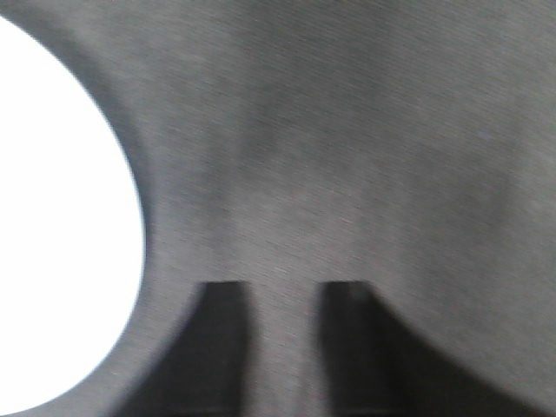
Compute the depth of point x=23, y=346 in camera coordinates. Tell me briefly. The camera is separated from point x=23, y=346 by 20.8cm.
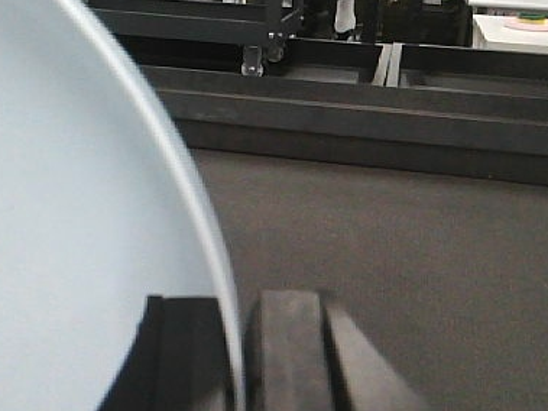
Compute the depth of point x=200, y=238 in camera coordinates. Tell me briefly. The camera is separated from point x=200, y=238 by 11.0cm.
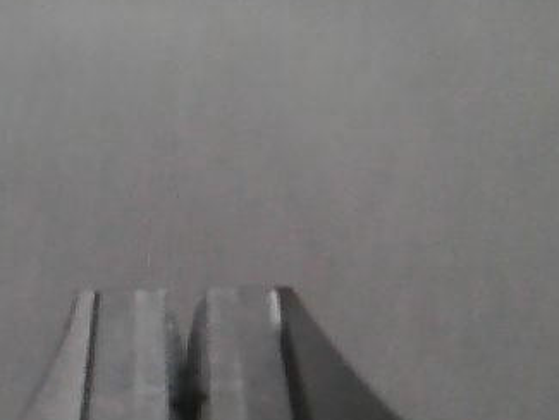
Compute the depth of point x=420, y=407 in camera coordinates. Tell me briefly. The camera is separated from point x=420, y=407 by 41.7cm.
